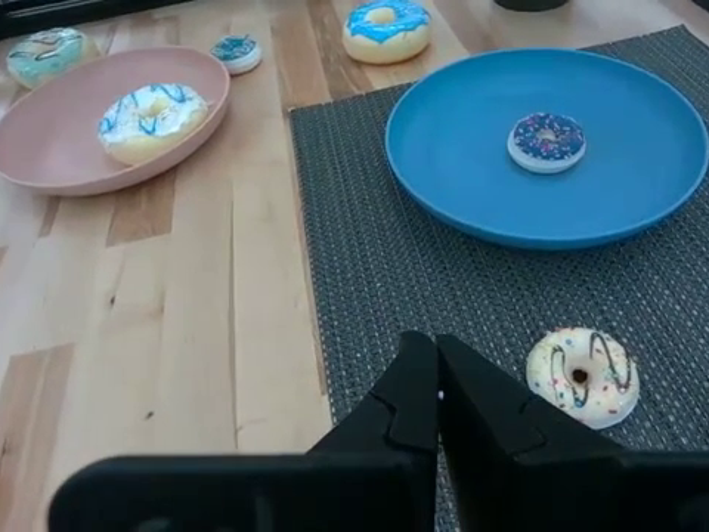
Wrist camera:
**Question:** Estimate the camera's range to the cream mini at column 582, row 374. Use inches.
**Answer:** 8.6 in.

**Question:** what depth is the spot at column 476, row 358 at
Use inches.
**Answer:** 3.6 in.

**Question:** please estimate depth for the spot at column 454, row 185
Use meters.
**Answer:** 0.309 m.

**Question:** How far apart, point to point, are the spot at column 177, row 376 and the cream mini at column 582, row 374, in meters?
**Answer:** 0.206 m.

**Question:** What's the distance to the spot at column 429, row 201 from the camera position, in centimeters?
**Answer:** 26.9 cm.

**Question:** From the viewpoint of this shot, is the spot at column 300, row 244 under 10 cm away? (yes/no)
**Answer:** No.

